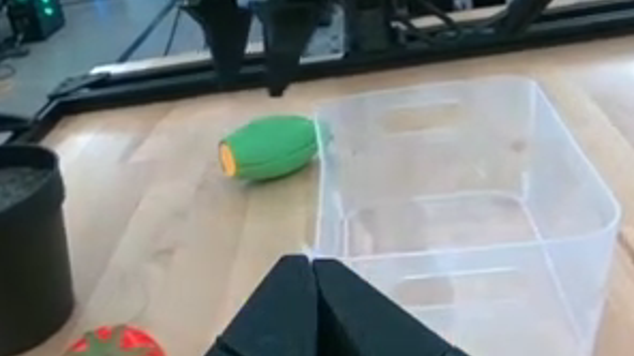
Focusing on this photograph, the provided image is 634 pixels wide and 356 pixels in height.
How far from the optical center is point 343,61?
2.468 feet

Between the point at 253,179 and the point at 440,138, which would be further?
the point at 253,179

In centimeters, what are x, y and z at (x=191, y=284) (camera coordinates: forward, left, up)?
(44.7, 8.2, -6.9)

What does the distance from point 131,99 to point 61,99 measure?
0.09 m

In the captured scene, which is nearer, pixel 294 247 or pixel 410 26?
pixel 294 247

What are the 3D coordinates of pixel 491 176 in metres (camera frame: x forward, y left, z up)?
(0.490, -0.119, 0.001)

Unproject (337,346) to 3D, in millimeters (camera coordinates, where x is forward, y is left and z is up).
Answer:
(84, -2, -20)

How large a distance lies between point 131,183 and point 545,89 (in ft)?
1.24

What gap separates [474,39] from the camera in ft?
2.42

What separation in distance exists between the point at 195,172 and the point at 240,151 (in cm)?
7.4

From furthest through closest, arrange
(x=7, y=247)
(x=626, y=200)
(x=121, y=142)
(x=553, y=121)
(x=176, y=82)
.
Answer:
(x=176, y=82) > (x=121, y=142) > (x=626, y=200) > (x=553, y=121) > (x=7, y=247)

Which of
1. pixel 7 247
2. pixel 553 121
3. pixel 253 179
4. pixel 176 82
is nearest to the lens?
pixel 7 247

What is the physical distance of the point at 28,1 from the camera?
15.062 feet

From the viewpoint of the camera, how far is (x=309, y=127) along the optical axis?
559mm

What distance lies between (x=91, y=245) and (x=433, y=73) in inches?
15.28

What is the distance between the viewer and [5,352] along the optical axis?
39.7 centimetres

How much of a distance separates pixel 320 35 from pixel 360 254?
417 mm

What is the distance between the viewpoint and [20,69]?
401.9cm

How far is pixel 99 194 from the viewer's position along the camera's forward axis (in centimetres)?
58.6

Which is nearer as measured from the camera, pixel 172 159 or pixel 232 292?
pixel 232 292

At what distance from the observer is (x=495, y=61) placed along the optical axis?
0.72 m

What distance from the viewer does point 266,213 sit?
0.51 metres

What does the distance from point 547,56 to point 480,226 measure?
0.32 m
